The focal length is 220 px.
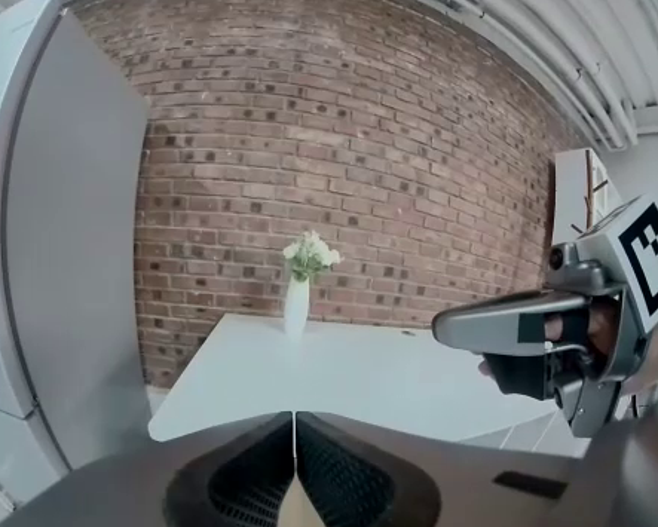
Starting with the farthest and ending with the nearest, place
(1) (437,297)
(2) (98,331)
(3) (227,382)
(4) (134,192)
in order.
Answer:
(1) (437,297) → (4) (134,192) → (2) (98,331) → (3) (227,382)

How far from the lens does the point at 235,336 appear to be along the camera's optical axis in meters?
0.605

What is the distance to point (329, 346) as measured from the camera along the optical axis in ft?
2.134

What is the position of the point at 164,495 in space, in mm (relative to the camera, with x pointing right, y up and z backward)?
(-38, -54, -27)

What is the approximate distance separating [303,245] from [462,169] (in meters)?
0.898

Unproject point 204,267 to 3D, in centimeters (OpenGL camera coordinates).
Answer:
(-46.4, -0.5, -76.1)

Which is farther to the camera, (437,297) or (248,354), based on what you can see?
(437,297)

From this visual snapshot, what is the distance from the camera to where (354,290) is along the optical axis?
2.993ft

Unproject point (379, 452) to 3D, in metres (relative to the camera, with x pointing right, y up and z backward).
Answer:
(0.018, -0.059, -0.057)

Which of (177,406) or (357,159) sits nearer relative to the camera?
(177,406)

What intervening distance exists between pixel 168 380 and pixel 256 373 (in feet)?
2.243

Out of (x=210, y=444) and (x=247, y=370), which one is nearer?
(x=210, y=444)

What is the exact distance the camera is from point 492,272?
43.48 inches

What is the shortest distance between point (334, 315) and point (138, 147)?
97.4 centimetres

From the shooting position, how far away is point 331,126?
836 millimetres

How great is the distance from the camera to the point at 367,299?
36.63 inches

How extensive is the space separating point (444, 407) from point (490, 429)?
112mm

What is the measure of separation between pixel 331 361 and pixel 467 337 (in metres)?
0.463

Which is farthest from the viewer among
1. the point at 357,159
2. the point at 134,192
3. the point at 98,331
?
the point at 357,159

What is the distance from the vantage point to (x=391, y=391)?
17.95 inches

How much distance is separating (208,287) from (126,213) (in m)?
0.396

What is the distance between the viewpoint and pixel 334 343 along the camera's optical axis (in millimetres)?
680

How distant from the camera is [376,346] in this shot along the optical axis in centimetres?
71.2
